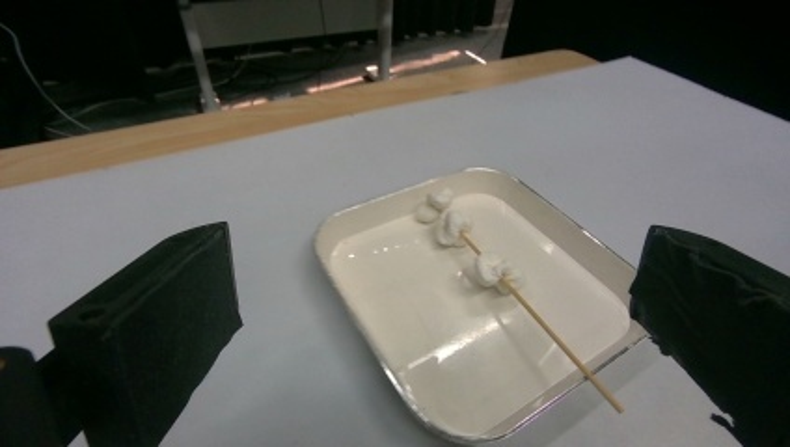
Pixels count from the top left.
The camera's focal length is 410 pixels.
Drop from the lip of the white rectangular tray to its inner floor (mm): 15
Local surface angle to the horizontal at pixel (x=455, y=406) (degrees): 2
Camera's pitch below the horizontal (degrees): 43
